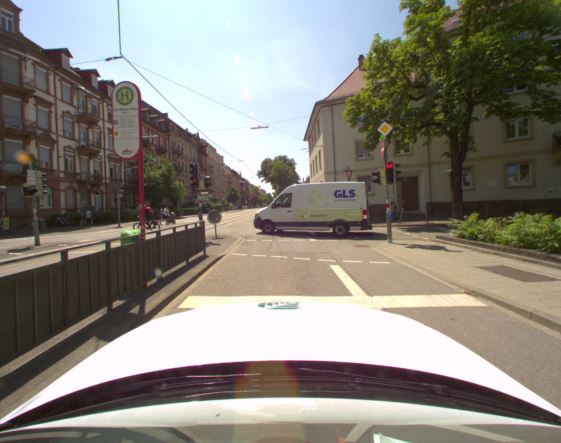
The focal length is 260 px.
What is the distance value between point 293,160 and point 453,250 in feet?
187

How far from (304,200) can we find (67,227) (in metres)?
24.0

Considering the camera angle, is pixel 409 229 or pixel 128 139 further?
pixel 409 229

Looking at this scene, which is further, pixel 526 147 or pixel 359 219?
pixel 526 147

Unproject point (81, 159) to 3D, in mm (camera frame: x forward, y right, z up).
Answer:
(28127, -22354, 6871)

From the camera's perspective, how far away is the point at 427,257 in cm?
710

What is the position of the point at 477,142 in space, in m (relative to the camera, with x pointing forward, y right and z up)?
(18.03, 13.82, 5.46)

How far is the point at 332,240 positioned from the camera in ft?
36.6

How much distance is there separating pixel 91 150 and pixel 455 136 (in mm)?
34290

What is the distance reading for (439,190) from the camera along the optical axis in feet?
64.2

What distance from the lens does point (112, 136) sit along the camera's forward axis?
14.6 feet

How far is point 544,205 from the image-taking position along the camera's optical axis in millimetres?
16368

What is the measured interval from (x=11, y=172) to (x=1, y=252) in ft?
56.6

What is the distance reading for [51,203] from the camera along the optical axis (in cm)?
2427

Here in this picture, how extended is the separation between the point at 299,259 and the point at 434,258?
3563 mm

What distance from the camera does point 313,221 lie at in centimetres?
1245

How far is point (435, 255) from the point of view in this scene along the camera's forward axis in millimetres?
7298

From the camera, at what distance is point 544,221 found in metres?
5.99

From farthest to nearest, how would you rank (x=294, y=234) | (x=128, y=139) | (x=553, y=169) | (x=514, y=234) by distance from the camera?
(x=553, y=169), (x=294, y=234), (x=514, y=234), (x=128, y=139)

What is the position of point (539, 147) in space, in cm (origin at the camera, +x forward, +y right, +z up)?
(1625, 1624, 462)

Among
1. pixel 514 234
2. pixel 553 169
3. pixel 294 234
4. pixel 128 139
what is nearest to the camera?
pixel 128 139

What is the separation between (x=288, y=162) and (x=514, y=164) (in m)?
49.6

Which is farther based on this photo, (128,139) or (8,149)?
(8,149)
